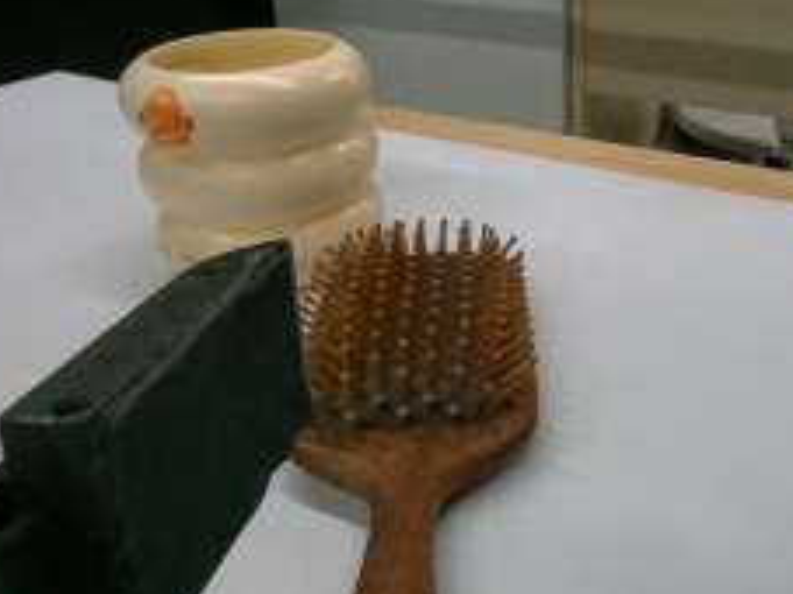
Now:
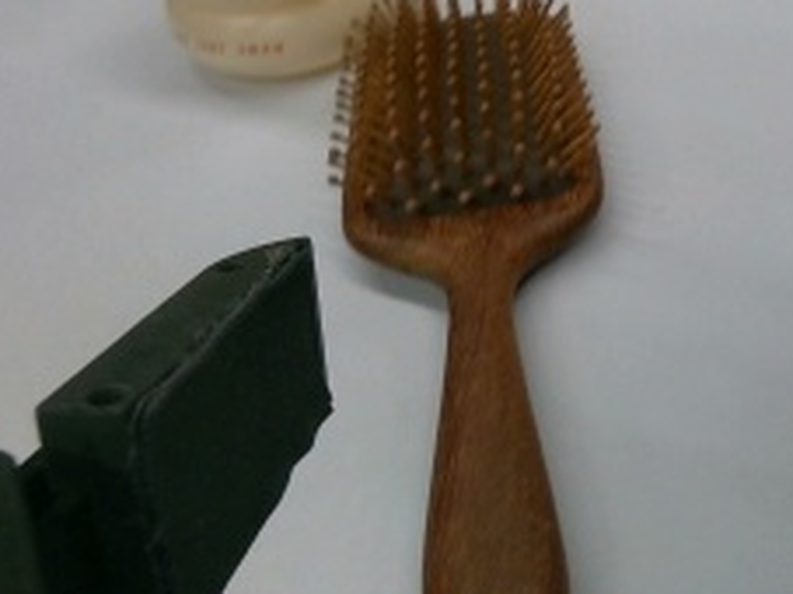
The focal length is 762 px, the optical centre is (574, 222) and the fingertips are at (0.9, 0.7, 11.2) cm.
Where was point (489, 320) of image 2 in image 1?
[409, 534]
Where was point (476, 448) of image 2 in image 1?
out of view
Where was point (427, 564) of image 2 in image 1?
out of view
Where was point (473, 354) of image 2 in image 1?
[387, 567]
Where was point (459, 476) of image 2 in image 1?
out of view
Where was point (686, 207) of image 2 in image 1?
[616, 443]
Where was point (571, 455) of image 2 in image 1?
out of view
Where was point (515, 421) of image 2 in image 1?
out of view
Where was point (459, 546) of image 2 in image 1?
out of view
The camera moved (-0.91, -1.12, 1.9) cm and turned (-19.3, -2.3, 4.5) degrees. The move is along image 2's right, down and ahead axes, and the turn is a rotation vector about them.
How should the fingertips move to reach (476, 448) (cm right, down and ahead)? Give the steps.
In image 1: out of view, so can't triangulate
Depth by eye ≈ 17.2 cm
Right of the camera = (x − centre x) × depth / focal length = (476 − 574) × 17.2 / 762 = -2.2 cm
Down from the camera = (y − centre y) × depth / focal length = (448 − 222) × 17.2 / 762 = 5.1 cm
Offset = (right, down, depth) − fingertips = (-2.2, 5.1, 17.2) − (0.9, 0.7, 11.2) = (-3.1, 4.4, 6.0) cm
Between the fingers? no
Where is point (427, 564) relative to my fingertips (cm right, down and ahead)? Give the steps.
In image 1: out of view, so can't triangulate
Depth by eye ≈ 15.7 cm
Right of the camera = (x − centre x) × depth / focal length = (427 − 574) × 15.7 / 762 = -3.0 cm
Down from the camera = (y − centre y) × depth / focal length = (564 − 222) × 15.7 / 762 = 7.0 cm
Offset = (right, down, depth) − fingertips = (-3.0, 7.0, 15.7) − (0.9, 0.7, 11.2) = (-3.9, 6.3, 4.5) cm
Between the fingers? no
